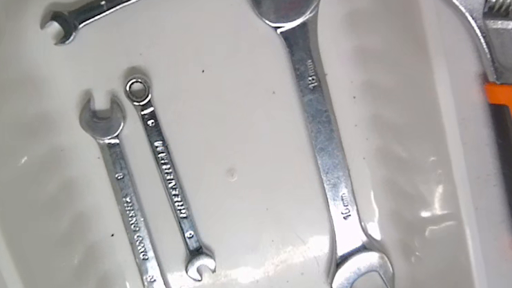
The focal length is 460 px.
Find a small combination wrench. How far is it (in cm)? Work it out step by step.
Pixel: (200, 259)
Opposite edges: (135, 73), (201, 269)
Span in pixels = sqrt((201 - 135)^2 + (269 - 73)^2) = 207 px
Real span ≈ 9.7 cm
Depth = focal length * real span / span in pixels = 460 * 9.7 / 207 = 21.6 cm
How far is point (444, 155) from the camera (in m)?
0.18
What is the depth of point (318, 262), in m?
0.24
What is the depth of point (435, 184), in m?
0.19
